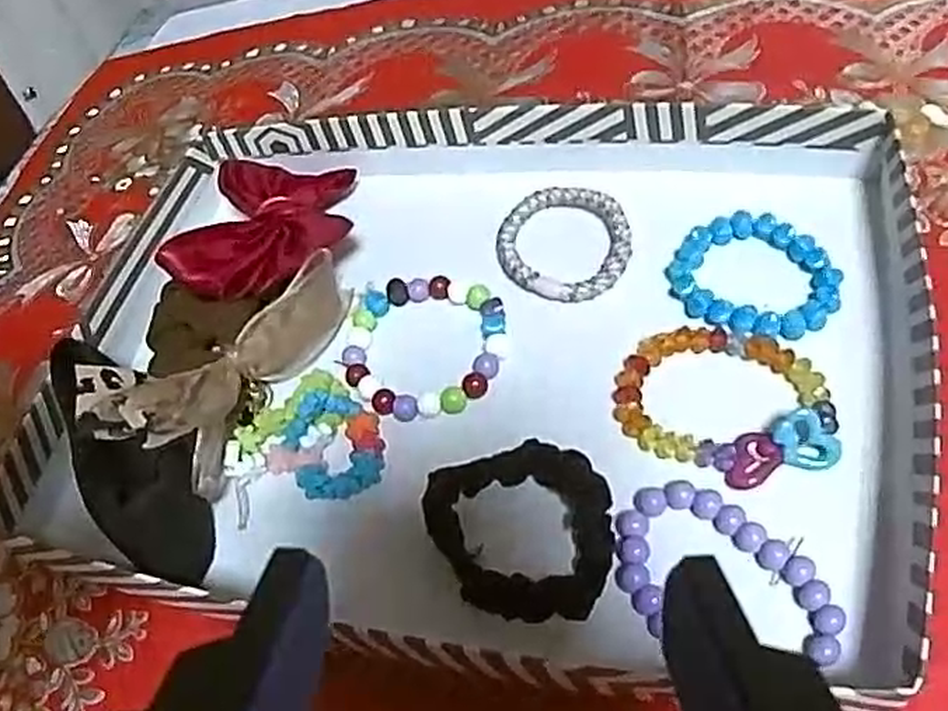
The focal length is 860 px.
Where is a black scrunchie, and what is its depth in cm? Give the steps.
Position in the image: (497, 592)
Endpoints: (429, 535), (611, 528)
Size in pixels = sqrt((611 - 429)^2 + (535 - 528)^2) = 182 px
Physical size: about 5.7 cm
Depth = focal length * physical size / size in pixels = 860 * 5.7 / 182 = 26.9 cm
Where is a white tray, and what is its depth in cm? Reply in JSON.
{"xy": [442, 174], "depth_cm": 38.7}
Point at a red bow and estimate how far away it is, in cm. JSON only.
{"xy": [286, 225], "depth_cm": 35.0}
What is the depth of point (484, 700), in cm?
24.0
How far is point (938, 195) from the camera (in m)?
0.315
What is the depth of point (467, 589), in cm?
25.6
